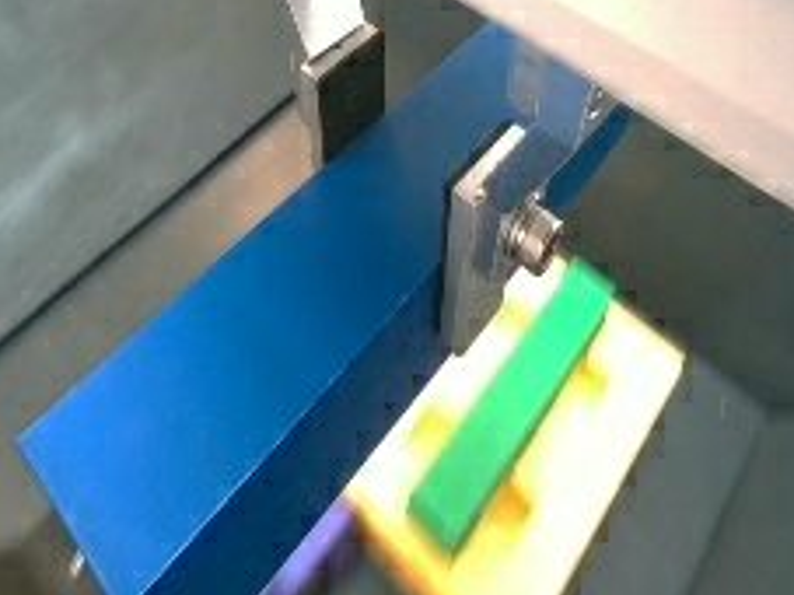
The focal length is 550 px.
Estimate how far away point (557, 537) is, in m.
0.360
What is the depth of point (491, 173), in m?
0.104
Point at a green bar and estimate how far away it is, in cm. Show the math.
Pixel: (491, 435)
Edge pixels: (429, 530), (600, 274)
Size in the image = sqrt((600 - 429)^2 + (530 - 274)^2) = 308 px
Actual size ≈ 20.4 cm
Distance from the camera = focal length * actual size / size in the image = 550 * 20.4 / 308 = 36.4 cm
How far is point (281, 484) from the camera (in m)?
0.107
